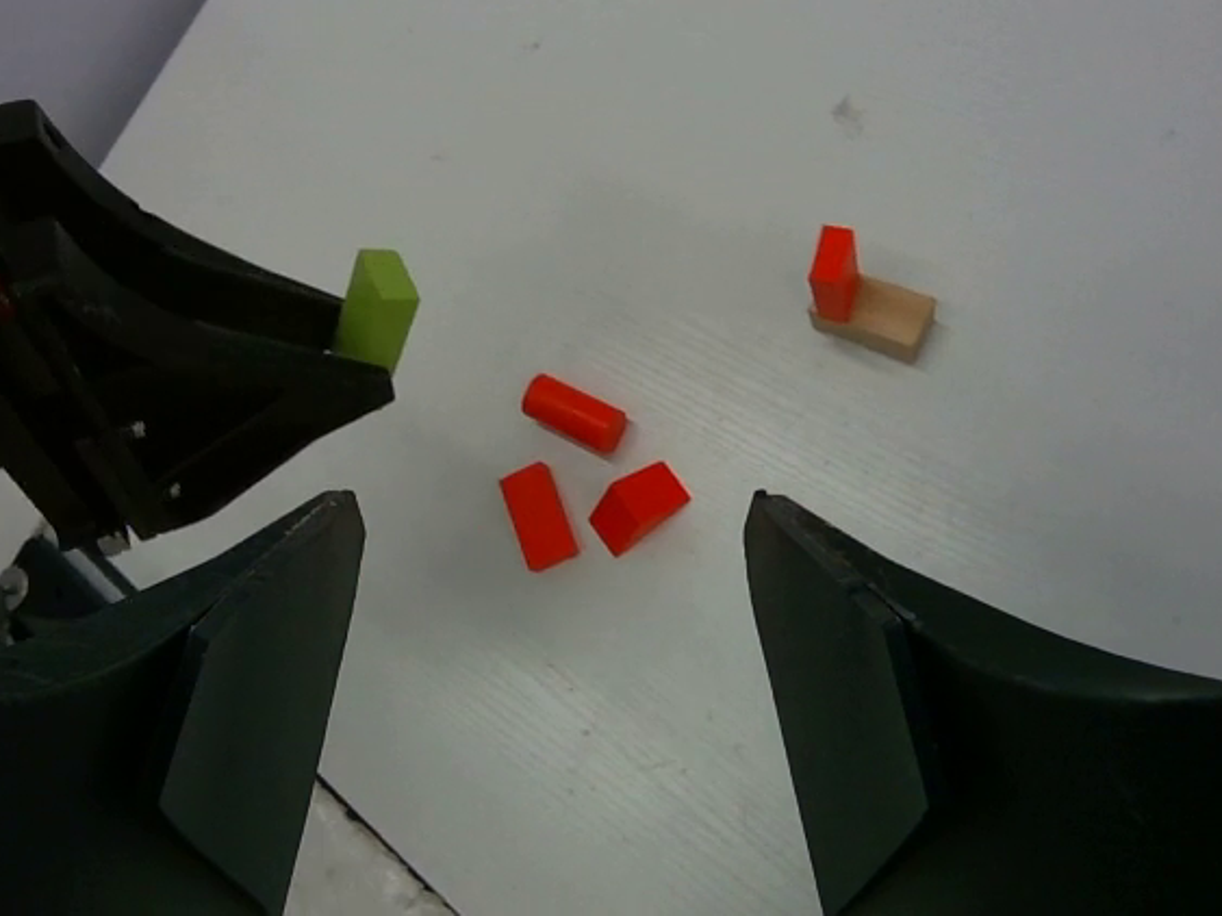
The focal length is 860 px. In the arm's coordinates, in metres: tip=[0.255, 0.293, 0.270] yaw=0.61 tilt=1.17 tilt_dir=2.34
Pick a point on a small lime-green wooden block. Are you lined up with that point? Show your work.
Small lime-green wooden block: pixel (378, 302)
Spot straight below the gripper: (761, 593)
Offset right in the image ~ -0.082 m
Offset up in the image ~ 0.078 m
Image right, in the arm's axes = (cos(yaw), sin(yaw)) = (cos(0.61), sin(0.61)) = (0.820, 0.573)
Image up, in the arm's axes = (-sin(yaw), cos(yaw)) = (-0.573, 0.820)
Move = offset right * image right + offset up * image up = -0.082 * (0.820, 0.573) + 0.078 * (-0.573, 0.820) = (-0.112, 0.017) m
Target = tip + move = (0.255, 0.293) + (-0.112, 0.017) = (0.143, 0.310) m
Length of the move = sqrt((-0.112)**2 + 0.017**2) = 0.113 m
Lined up (within 0.02 m)? 0.113 >= 0.02, so no
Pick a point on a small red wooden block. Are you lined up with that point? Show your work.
Small red wooden block: pixel (832, 270)
Spot straight below the gripper: (761, 593)
Offset right in the image ~ 0.047 m
Offset up in the image ~ 0.121 m
Image right, in the arm's axes = (cos(yaw), sin(yaw)) = (cos(0.61), sin(0.61)) = (0.820, 0.573)
Image up, in the arm's axes = (-sin(yaw), cos(yaw)) = (-0.573, 0.820)
Move = offset right * image right + offset up * image up = 0.047 * (0.820, 0.573) + 0.121 * (-0.573, 0.820) = (-0.031, 0.126) m
Target = tip + move = (0.255, 0.293) + (-0.031, 0.126) = (0.224, 0.419) m
Length of the move = sqrt((-0.031)**2 + 0.126**2) = 0.130 m
Lined up (within 0.02 m)? 0.130 >= 0.02, so no
